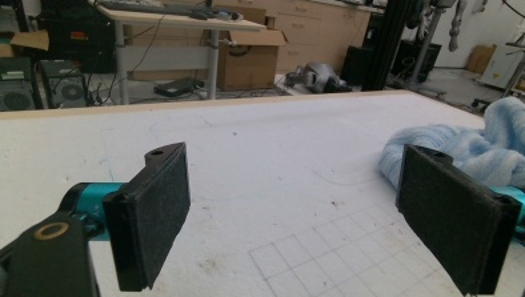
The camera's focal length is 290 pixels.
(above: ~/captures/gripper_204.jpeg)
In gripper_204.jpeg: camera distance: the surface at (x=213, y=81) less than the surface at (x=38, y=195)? no
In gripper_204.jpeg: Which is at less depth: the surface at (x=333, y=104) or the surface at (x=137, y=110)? The surface at (x=137, y=110), I think.
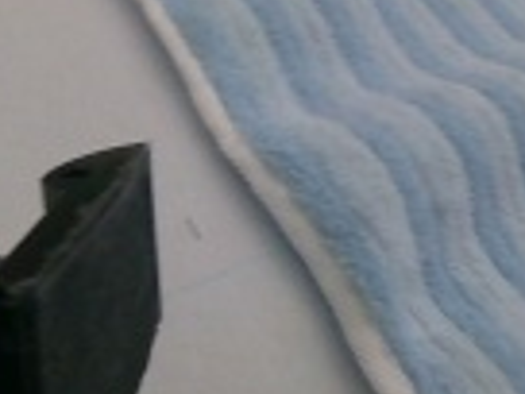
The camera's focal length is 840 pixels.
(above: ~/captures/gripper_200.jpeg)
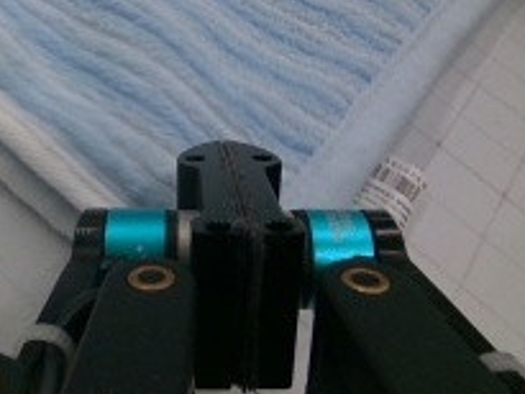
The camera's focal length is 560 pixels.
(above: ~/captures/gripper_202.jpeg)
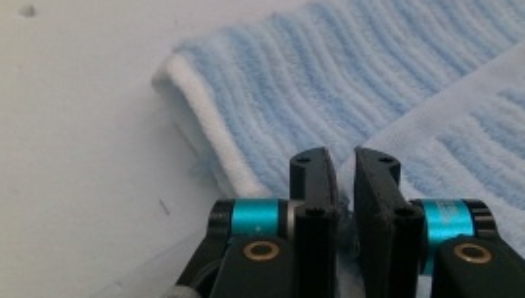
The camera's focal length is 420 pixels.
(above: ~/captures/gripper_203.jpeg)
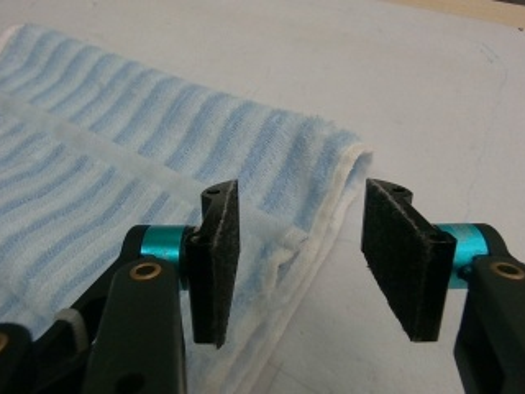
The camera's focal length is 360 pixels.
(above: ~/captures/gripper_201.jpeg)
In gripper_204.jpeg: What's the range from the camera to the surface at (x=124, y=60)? I'd estimate 1632 millimeters.
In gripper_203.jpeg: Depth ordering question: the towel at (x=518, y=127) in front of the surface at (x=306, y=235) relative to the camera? no
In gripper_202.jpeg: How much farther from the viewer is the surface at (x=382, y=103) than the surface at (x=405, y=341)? 118 millimeters behind.
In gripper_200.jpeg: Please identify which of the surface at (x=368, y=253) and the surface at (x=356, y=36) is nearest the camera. Closer: the surface at (x=368, y=253)
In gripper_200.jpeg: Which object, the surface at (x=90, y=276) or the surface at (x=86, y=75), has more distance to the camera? Farther: the surface at (x=86, y=75)
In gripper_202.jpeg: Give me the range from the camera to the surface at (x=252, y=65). The surface at (x=252, y=65) sits about 170 millimeters away.
